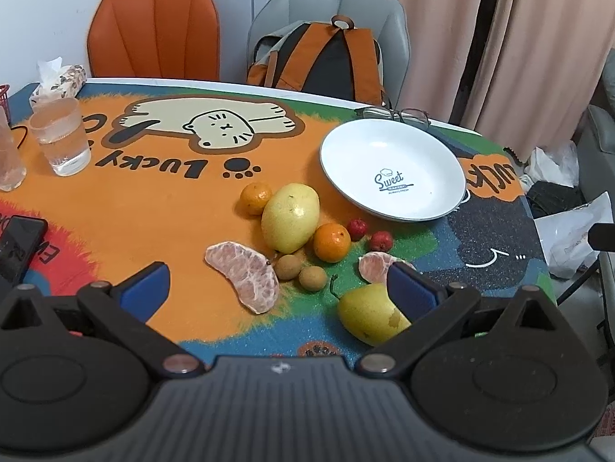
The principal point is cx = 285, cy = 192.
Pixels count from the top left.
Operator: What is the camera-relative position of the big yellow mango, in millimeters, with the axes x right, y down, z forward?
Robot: (11, 34, 340)
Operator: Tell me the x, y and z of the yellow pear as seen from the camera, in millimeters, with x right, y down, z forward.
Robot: (77, 109, 264)
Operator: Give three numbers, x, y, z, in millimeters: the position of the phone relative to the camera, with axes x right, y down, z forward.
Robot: (-339, 104, 309)
